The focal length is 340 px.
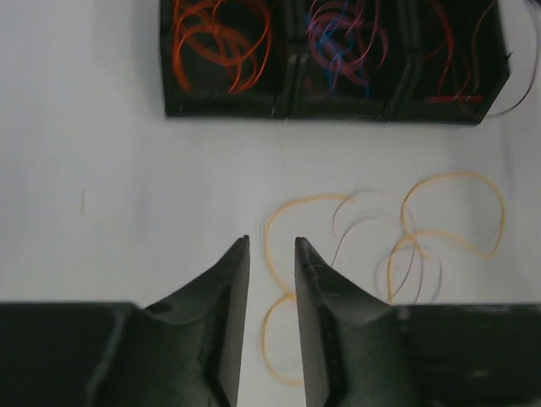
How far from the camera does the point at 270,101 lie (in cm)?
33.3

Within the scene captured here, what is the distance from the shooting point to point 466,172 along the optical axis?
421 millimetres

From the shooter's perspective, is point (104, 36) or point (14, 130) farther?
point (104, 36)

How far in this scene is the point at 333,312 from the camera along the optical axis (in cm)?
7.0

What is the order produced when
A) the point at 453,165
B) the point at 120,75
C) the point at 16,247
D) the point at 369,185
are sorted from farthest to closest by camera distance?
the point at 453,165 → the point at 369,185 → the point at 120,75 → the point at 16,247

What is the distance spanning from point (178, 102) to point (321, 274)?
26.5cm

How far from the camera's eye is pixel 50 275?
0.302 m

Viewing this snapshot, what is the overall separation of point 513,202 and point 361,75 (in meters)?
0.262

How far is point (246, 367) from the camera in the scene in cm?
32.9

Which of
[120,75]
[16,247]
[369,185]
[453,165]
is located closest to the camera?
[16,247]

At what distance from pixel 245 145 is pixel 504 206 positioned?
13.55 inches

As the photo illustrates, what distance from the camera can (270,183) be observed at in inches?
14.18

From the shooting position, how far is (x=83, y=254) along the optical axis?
310 mm

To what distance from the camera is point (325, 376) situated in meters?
0.064

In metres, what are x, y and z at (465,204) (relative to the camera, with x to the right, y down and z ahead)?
(0.244, 0.002, 0.414)

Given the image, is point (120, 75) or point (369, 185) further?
point (369, 185)

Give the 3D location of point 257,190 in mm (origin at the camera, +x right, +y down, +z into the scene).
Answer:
(-14, -14, 356)

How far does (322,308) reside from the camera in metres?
0.074

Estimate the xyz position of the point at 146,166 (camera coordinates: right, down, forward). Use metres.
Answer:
(-0.124, -0.037, 0.334)

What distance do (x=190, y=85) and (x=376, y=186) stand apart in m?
0.235

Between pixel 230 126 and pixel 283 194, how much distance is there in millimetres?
92

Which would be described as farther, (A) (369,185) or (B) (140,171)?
(A) (369,185)

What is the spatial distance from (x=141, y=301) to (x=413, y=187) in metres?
0.325
